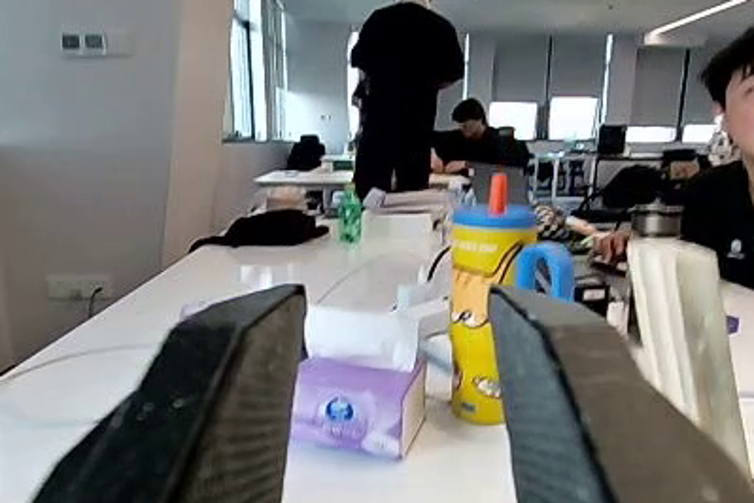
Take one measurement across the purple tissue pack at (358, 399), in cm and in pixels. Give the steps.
Physical span: about 7.3 cm
Opposite edges: (357, 450), (359, 365)
Span in the image = sqrt((359 - 357)^2 + (450 - 365)^2) = 85 px
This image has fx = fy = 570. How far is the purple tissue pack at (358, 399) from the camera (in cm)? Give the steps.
Depth = focal length * physical span / span in the image = 570 * 7.3 / 85 = 49.0 cm
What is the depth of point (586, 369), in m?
0.07
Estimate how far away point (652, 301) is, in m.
0.22
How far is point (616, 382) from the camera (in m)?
0.07
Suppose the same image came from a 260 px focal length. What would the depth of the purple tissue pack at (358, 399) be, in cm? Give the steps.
Depth = focal length * physical span / span in the image = 260 * 7.3 / 85 = 22.3 cm
